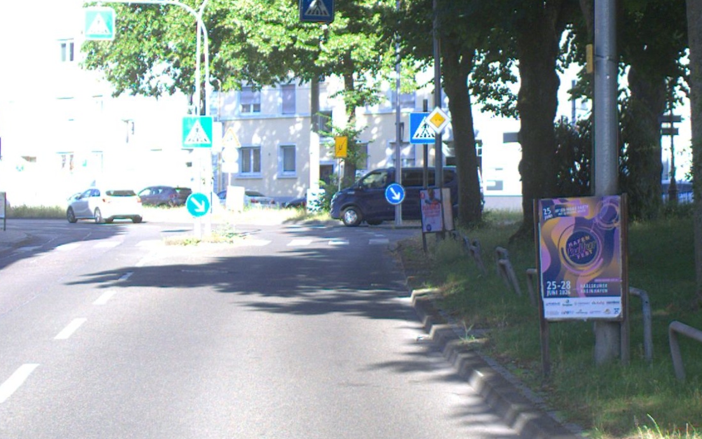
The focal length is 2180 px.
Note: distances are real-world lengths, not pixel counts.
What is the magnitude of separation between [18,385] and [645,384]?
4.51 meters

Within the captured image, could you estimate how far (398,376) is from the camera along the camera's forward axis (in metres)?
16.7

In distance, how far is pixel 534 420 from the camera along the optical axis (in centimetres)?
1347

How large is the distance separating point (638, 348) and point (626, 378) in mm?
998

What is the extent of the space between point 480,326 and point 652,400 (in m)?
7.59

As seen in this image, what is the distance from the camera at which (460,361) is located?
1817 centimetres

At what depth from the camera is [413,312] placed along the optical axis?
81.9 ft

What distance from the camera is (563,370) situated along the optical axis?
1576 centimetres

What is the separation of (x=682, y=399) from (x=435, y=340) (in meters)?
8.02

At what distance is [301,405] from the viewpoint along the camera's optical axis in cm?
1452

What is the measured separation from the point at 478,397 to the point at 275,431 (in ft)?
8.68

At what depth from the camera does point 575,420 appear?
1278 centimetres

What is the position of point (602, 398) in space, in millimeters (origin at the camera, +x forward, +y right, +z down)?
(13513, 1550, 1097)

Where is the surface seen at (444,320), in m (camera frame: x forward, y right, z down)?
(23.28, 1.00, 1.07)

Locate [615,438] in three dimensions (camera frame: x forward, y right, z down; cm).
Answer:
(1178, 143, 117)

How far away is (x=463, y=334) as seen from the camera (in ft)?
65.5

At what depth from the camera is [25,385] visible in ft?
50.0

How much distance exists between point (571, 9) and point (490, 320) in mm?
17561
